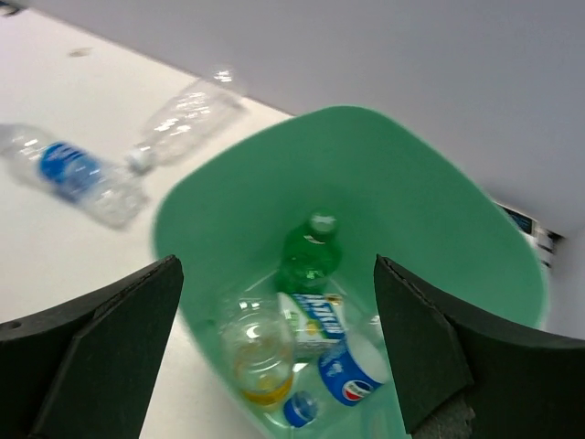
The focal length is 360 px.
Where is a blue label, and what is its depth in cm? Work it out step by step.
Location: (344, 379)
Endpoints: (327, 352), (363, 398)
Apparent size = √((363 − 327)² + (398 − 352)²) = 58 px
Physical size ≈ 5.3 cm
Distance = focal length × physical size / apparent size = 360 × 5.3 / 58 = 32.9 cm
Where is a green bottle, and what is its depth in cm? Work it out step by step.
Location: (312, 251)
Endpoints: (284, 246), (340, 260)
Apparent size = √((340 − 284)² + (260 − 246)²) = 58 px
Physical size ≈ 6.1 cm
Distance = focal length × physical size / apparent size = 360 × 6.1 / 58 = 37.9 cm
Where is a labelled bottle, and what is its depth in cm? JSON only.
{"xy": [46, 162], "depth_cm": 44.4}
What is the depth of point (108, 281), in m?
0.441
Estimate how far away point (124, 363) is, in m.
0.101
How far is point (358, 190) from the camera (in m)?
0.336
